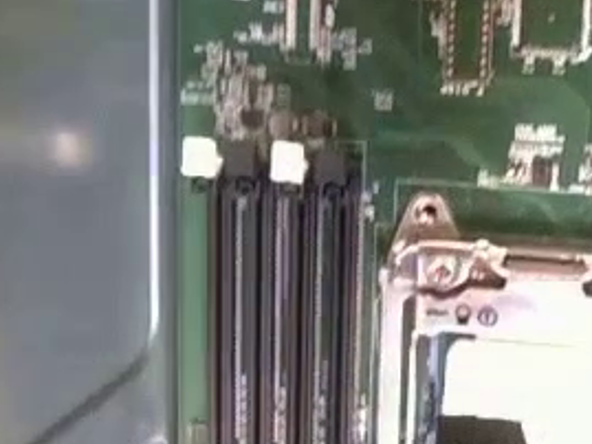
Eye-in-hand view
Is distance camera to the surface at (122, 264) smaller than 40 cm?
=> yep
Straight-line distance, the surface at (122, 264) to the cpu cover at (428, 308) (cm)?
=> 6.9 cm
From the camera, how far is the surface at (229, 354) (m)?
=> 0.217 m
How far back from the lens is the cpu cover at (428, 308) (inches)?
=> 7.8 in
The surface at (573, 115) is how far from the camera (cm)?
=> 18.7 cm
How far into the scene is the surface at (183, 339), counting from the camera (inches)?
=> 8.8 in
